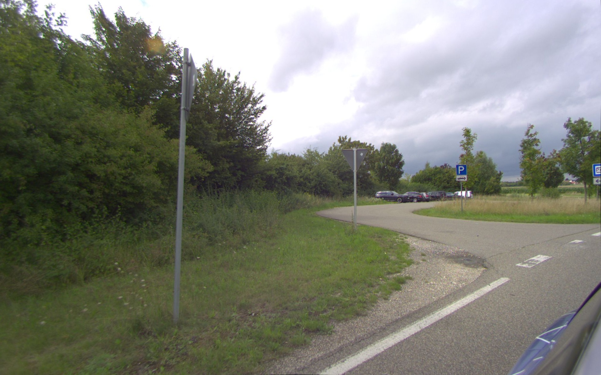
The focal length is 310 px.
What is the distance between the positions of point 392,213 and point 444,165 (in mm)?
64493

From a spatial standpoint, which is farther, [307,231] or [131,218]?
[307,231]

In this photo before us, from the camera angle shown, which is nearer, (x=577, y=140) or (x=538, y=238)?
(x=538, y=238)

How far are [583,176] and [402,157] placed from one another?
1319 inches

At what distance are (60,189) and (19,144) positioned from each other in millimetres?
1143

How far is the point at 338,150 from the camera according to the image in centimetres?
4546

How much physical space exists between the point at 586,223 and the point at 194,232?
593 inches

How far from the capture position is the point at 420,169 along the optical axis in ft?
244

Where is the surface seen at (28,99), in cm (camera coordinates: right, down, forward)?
(-582, -177, 674)

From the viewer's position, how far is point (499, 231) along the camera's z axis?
10254 millimetres

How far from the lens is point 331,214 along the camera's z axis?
18.1m

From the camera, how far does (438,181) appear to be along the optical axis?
2803 inches

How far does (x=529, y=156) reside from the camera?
23.8 metres

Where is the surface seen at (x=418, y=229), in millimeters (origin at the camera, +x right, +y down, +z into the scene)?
(4176, 1510, 10679)

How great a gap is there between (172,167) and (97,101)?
9.65ft

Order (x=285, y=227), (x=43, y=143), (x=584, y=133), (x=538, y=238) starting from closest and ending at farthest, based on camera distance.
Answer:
1. (x=43, y=143)
2. (x=538, y=238)
3. (x=285, y=227)
4. (x=584, y=133)

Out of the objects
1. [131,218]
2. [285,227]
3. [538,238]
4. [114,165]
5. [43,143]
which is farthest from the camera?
[285,227]

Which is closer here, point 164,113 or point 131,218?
point 131,218

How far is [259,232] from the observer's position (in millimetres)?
9988

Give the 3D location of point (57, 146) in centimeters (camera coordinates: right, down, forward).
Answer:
(-439, -66, 572)

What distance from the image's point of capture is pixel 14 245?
5.32 m

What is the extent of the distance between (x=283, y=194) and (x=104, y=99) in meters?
15.6

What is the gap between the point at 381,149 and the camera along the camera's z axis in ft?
203
